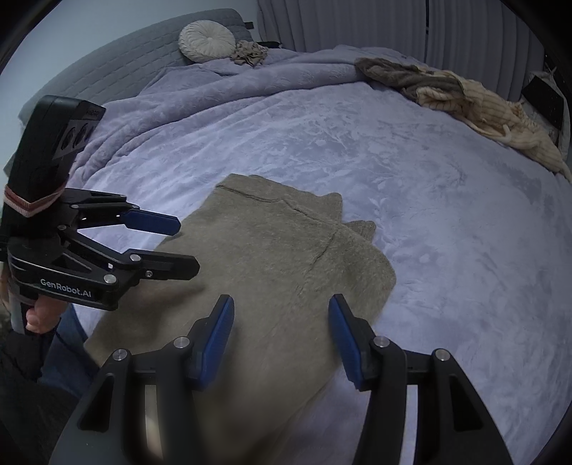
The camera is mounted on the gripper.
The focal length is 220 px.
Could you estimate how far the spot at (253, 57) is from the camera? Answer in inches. 33.7 in.
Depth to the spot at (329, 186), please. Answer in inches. 10.3 in.
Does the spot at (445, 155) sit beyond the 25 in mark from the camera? No.
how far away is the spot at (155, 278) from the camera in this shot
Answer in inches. 5.0 in.
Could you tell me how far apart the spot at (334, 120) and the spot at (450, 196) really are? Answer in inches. 9.9 in.
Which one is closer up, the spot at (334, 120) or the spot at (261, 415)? The spot at (261, 415).
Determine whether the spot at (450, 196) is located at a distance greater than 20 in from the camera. No.
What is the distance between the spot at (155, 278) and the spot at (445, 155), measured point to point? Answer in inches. 17.0 in.
